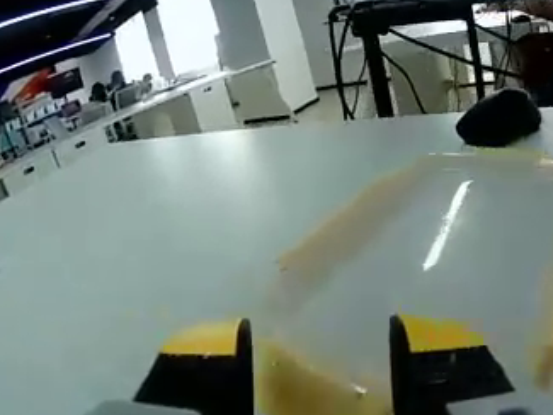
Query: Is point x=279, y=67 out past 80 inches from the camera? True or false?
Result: True
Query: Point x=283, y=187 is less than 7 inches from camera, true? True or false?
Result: False
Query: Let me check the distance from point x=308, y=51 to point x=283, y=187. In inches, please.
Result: About 177.2 inches
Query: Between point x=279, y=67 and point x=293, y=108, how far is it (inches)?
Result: About 19.9 inches
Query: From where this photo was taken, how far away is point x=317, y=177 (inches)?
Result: About 12.7 inches
